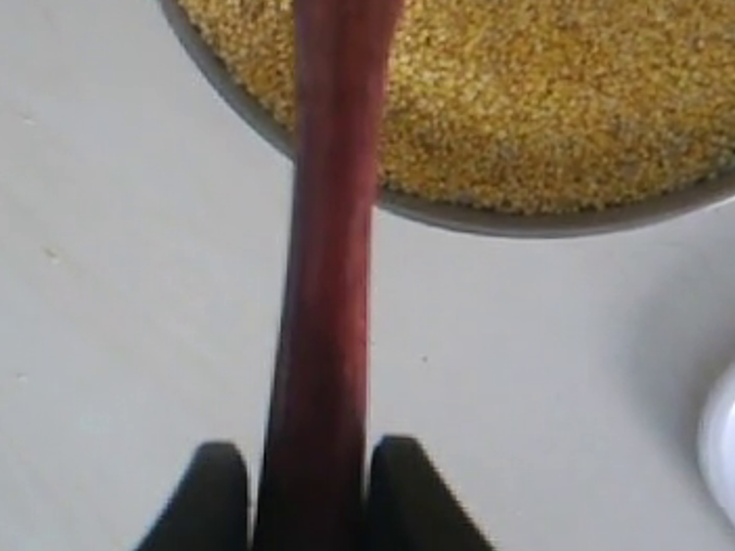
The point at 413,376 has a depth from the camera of 27.6 cm.
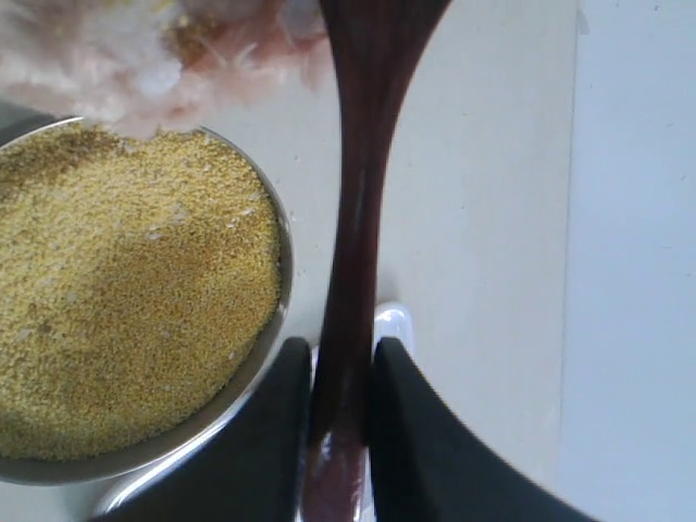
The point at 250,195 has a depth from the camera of 23.7 cm.
